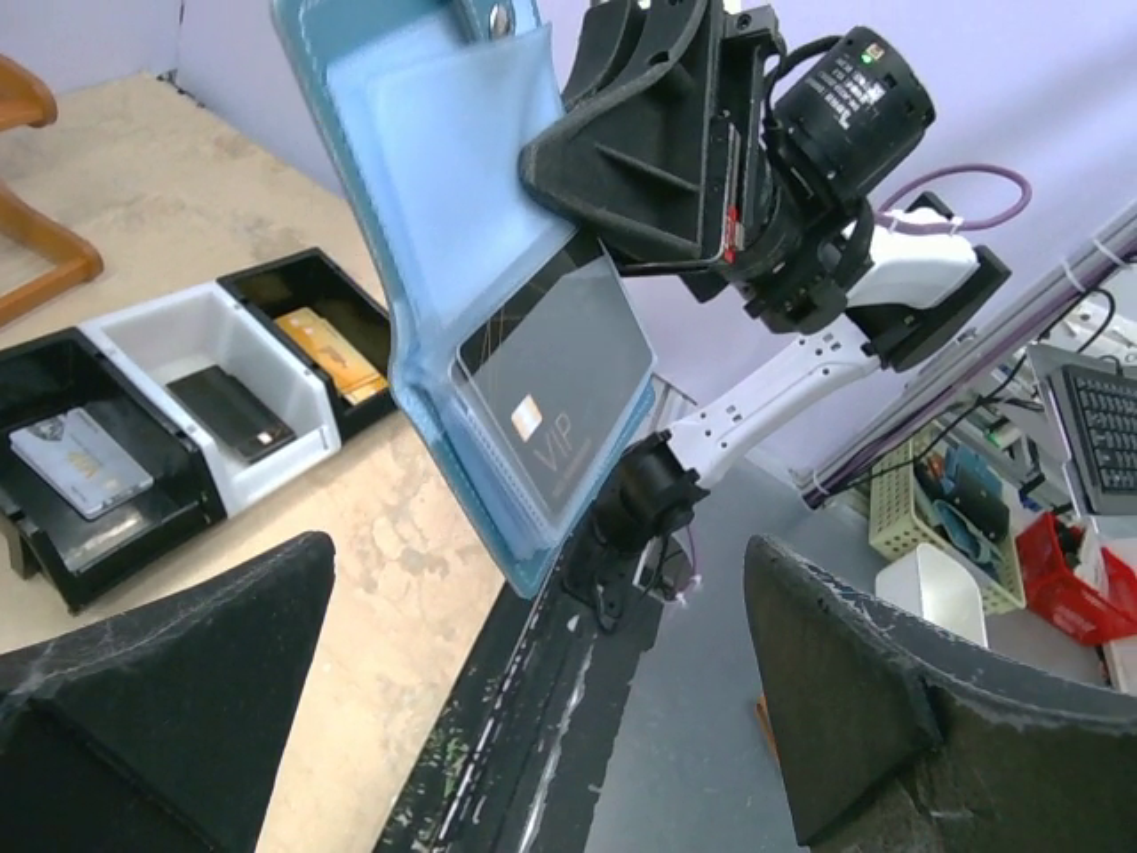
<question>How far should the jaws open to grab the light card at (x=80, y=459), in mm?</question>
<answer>55 mm</answer>
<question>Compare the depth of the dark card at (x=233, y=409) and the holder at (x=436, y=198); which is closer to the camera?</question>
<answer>the holder</answer>
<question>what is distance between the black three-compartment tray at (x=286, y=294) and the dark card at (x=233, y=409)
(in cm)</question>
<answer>14.3 cm</answer>
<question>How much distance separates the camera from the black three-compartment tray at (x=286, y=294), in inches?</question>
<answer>27.5 in</answer>
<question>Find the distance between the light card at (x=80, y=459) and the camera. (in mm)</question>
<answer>532 mm</answer>
